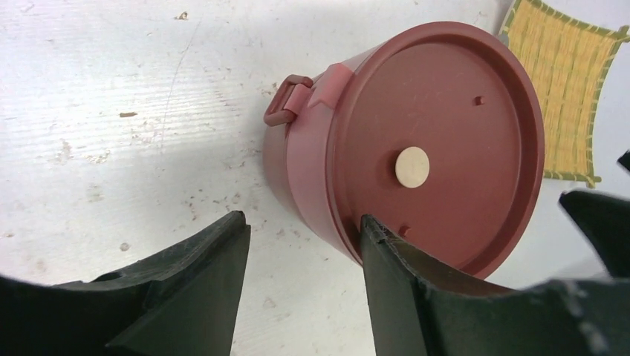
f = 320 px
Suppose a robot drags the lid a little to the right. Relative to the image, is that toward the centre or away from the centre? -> Away from the centre
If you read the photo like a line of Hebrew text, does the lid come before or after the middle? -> Before
